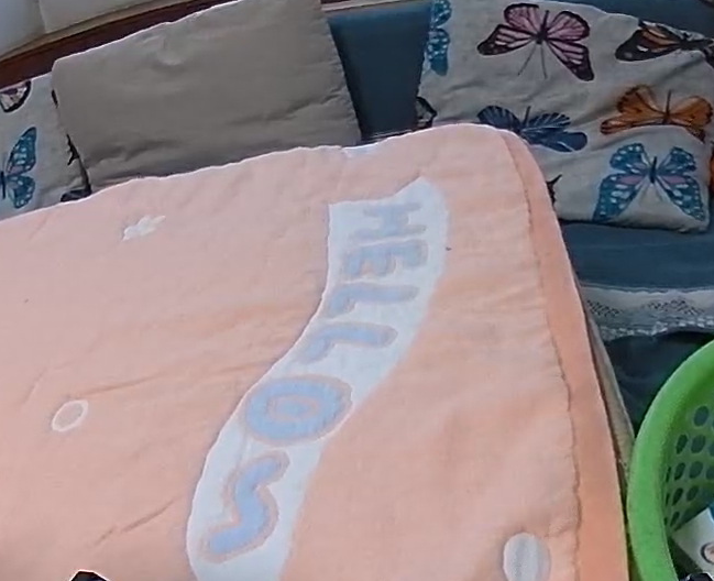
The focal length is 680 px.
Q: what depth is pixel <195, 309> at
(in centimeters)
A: 45.5cm
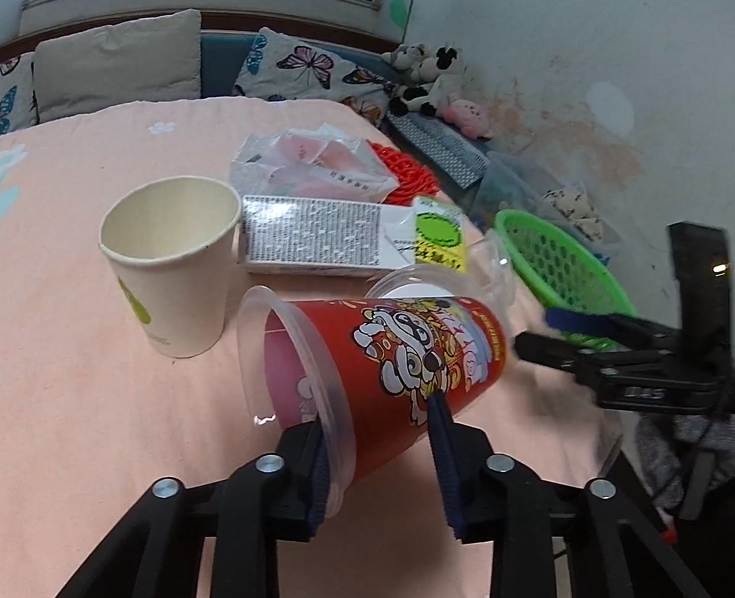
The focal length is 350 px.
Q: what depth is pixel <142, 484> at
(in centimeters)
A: 12.6cm
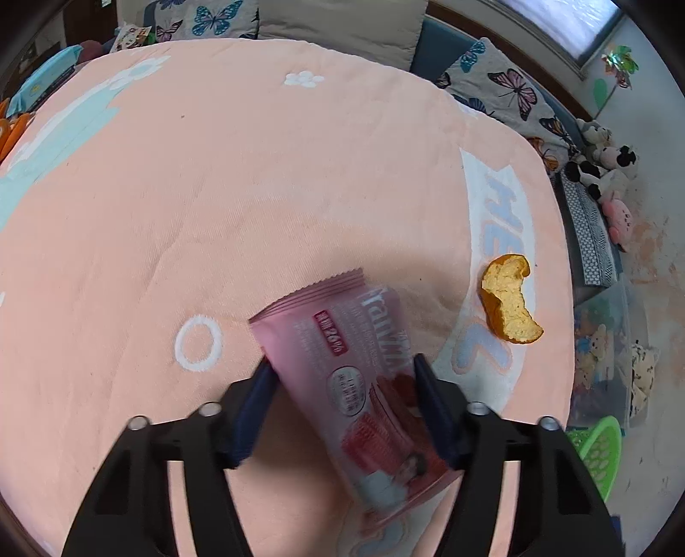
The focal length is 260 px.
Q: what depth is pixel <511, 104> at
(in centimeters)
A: 59.6cm
